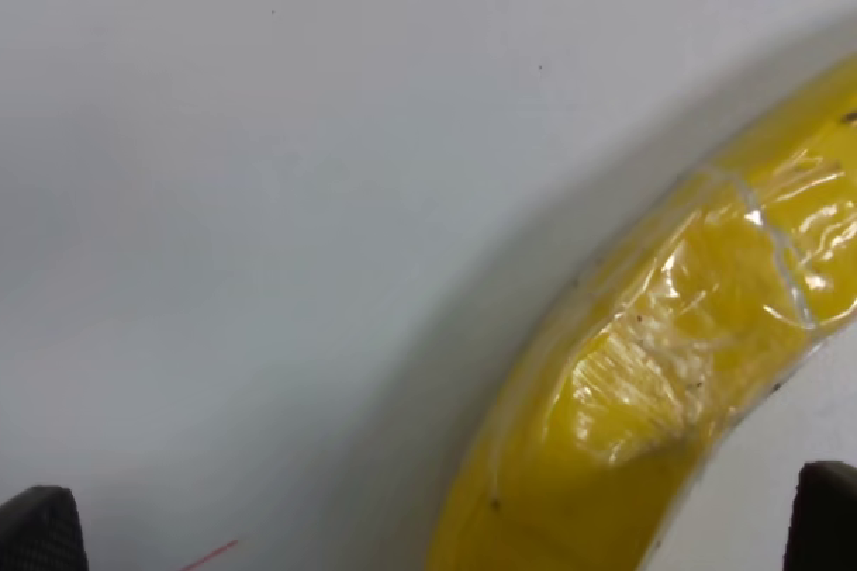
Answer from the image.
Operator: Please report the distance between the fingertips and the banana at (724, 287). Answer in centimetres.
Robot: Approx. 5.7 centimetres
